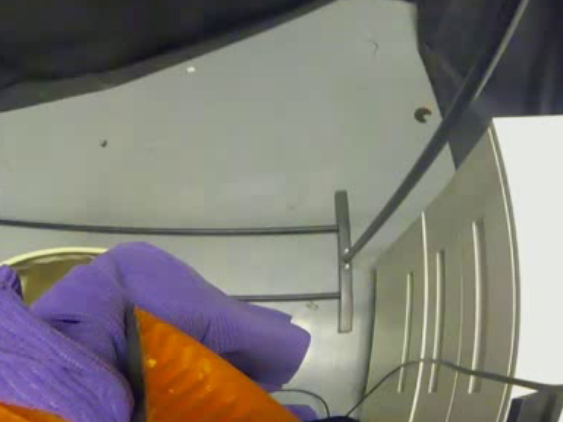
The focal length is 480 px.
Query: What's the z-distance of the surface at (472, 191) from the camera?
Result: 0.53 meters
Query: So how far away from us is the surface at (266, 115) in this picture?
Result: 1.10 meters
Query: Of the two, the surface at (371, 359) and the surface at (160, 19), which is closest to the camera?
Result: the surface at (371, 359)
Query: How much larger is the depth of the surface at (269, 52) than that of the surface at (170, 3)?
Result: 0.16 meters
